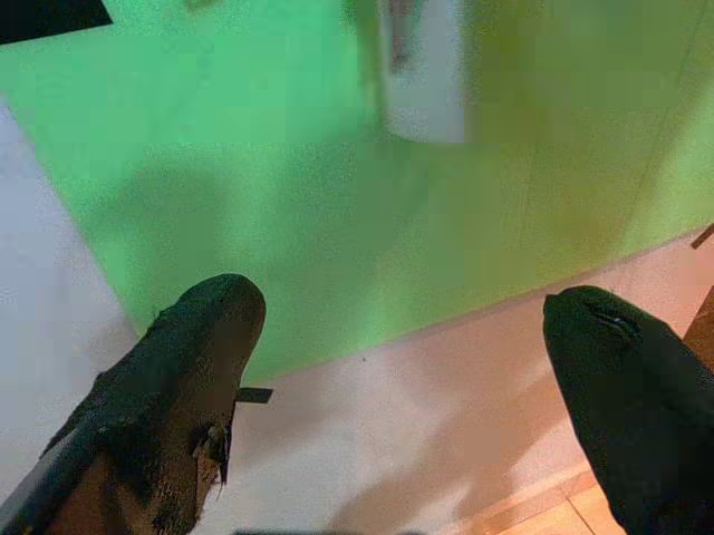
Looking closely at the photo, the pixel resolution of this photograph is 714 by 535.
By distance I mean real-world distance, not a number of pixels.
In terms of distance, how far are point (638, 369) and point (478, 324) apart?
34.7cm

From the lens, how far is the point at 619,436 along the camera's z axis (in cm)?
7.2

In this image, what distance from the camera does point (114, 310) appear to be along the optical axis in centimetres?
26.1

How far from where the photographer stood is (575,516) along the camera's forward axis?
756mm

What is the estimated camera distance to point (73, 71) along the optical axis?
190 mm

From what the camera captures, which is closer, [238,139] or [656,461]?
[656,461]

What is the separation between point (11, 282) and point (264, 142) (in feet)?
0.485

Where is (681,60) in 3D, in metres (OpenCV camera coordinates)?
(0.224, -0.144, 0.317)

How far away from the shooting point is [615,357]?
0.076 m

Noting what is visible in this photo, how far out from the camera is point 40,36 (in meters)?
0.180

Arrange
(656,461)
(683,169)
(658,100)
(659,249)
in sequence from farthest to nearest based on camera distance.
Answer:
1. (659,249)
2. (683,169)
3. (658,100)
4. (656,461)

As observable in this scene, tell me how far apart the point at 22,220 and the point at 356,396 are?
11.06 inches

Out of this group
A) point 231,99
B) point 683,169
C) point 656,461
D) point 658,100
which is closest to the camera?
point 656,461

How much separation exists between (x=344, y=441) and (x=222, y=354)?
0.395 metres

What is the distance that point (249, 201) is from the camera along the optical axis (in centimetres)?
25.4

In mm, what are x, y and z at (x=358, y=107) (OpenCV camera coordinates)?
(-1, -86, 246)

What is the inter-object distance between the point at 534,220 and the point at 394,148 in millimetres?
148

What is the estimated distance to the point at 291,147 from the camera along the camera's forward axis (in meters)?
0.246

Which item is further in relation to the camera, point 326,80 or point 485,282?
point 485,282

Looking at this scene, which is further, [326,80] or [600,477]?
[326,80]

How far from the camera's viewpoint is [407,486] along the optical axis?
0.560 meters

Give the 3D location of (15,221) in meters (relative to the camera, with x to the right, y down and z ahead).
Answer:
(-0.165, -0.022, 0.215)
